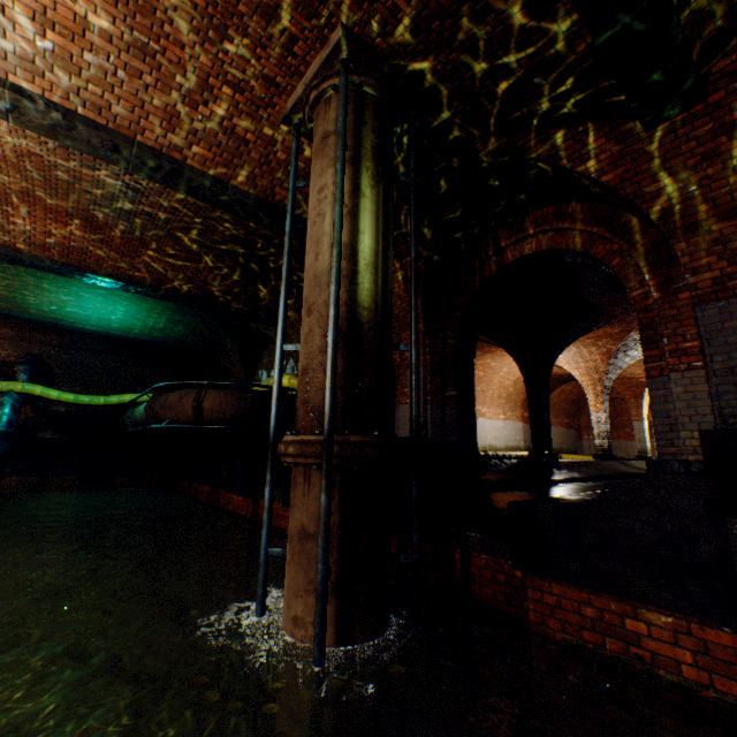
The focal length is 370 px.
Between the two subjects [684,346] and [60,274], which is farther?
[60,274]

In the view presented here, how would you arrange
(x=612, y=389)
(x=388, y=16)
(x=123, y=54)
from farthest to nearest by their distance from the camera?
(x=612, y=389)
(x=123, y=54)
(x=388, y=16)

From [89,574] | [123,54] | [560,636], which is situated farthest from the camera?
[89,574]

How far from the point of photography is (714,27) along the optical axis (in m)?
3.57

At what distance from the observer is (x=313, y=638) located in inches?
111

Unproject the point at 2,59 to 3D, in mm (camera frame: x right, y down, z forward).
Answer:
(-3980, -3366, 4012)

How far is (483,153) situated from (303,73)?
2706 millimetres

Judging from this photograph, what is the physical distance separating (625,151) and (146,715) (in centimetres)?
1299

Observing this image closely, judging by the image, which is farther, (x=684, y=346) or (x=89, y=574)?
(x=89, y=574)

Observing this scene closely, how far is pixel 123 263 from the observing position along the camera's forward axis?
8.57 meters

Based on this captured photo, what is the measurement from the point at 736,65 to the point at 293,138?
491 cm

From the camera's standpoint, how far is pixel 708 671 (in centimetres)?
261

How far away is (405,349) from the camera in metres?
4.05

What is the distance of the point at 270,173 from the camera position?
567 centimetres

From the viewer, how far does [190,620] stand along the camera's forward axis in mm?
10273

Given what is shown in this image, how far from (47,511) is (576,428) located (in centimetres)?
2732

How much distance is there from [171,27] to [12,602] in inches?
655

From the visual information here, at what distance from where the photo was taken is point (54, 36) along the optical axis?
3.89m

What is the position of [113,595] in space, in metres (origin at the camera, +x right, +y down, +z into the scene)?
(-9.07, 8.09, 13.11)

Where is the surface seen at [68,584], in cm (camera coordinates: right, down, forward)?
(-1057, 761, 1298)

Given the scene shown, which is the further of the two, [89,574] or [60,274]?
[89,574]

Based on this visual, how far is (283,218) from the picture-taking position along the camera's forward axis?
6.34 m

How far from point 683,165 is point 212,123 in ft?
19.6
